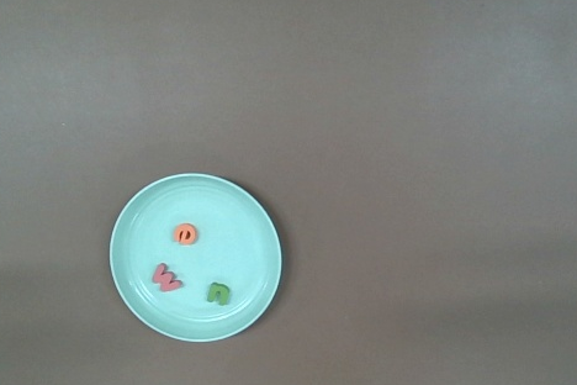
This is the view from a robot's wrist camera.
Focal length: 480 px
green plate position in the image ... (136,272)
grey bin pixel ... can't see any grey bin
